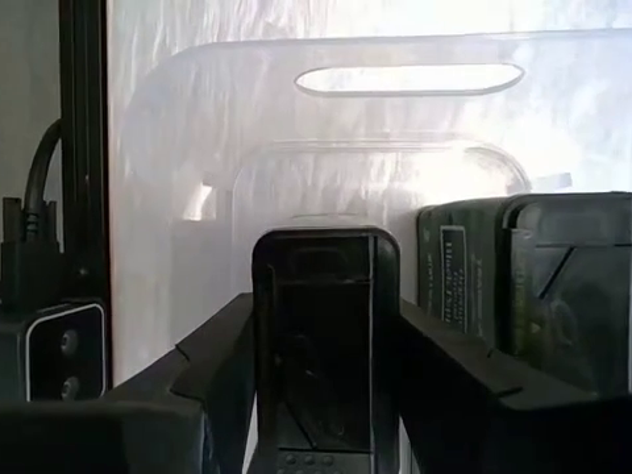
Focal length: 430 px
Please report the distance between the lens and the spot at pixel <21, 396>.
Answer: approximately 0.130 metres
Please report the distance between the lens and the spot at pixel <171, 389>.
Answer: approximately 0.060 metres
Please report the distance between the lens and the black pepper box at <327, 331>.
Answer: approximately 0.089 metres
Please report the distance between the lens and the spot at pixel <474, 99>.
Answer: approximately 0.179 metres
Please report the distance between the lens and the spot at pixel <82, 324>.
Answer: approximately 0.158 metres
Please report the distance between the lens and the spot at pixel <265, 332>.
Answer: approximately 0.089 metres
